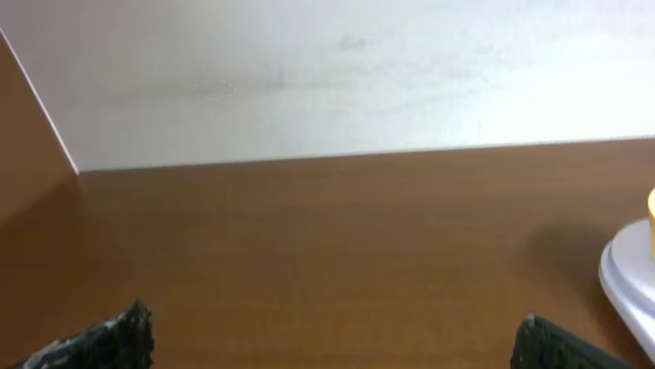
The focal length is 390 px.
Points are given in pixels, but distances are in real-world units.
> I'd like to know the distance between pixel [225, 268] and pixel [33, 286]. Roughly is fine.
22cm
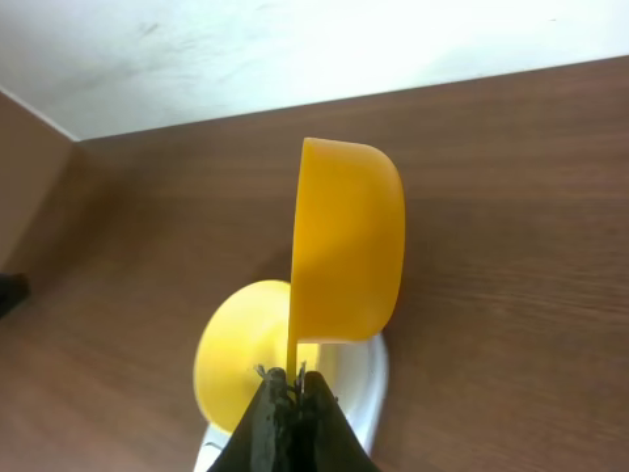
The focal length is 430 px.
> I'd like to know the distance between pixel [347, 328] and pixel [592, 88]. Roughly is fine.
40cm
